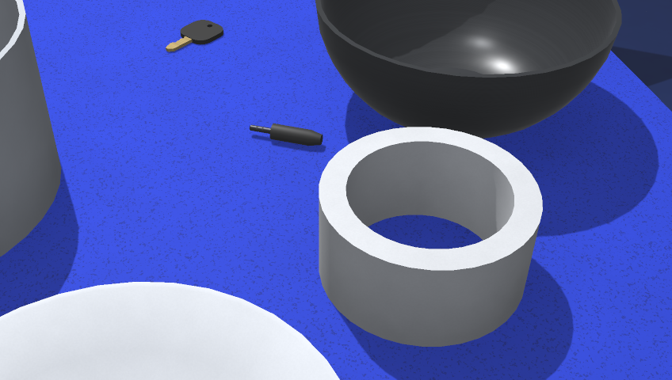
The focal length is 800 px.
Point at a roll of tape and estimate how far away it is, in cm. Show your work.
Position in the image: (421, 278)
Endpoints: (319, 236), (536, 236)
Apparent size = 536 − 319 = 217 px
Actual size ≈ 9.4 cm
Distance = focal length × actual size ÷ apparent size = 800 × 9.4 ÷ 217 = 34.7 cm
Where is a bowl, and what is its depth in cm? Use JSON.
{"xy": [468, 50], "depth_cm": 53.5}
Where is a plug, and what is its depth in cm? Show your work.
Position in the image: (291, 134)
Endpoints: (249, 127), (322, 139)
Apparent size = √((322 − 249)² + (139 − 127)²) = 74 px
Actual size ≈ 4.5 cm
Distance = focal length × actual size ÷ apparent size = 800 × 4.5 ÷ 74 = 48.6 cm
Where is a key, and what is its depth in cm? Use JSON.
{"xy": [197, 34], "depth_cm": 56.1}
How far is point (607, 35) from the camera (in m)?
0.453
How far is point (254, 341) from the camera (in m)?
0.331
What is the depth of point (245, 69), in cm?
53.1
